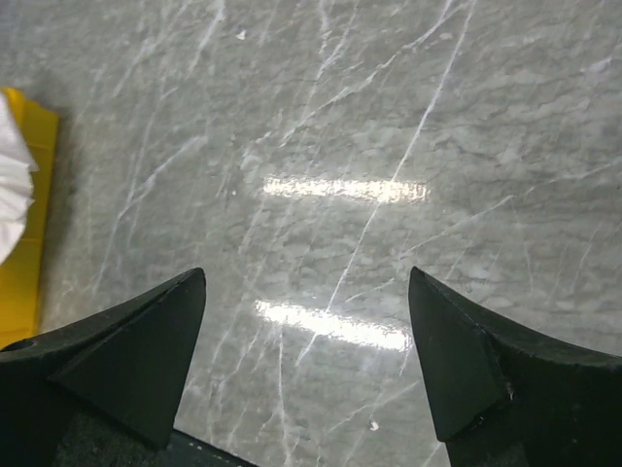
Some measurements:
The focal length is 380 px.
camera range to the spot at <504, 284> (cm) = 27.1
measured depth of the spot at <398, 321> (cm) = 30.4
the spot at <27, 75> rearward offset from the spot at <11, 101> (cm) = 9.3
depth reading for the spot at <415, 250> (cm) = 30.0
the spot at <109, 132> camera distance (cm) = 47.0
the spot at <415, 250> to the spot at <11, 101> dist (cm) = 51.4
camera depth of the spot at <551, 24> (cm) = 26.4
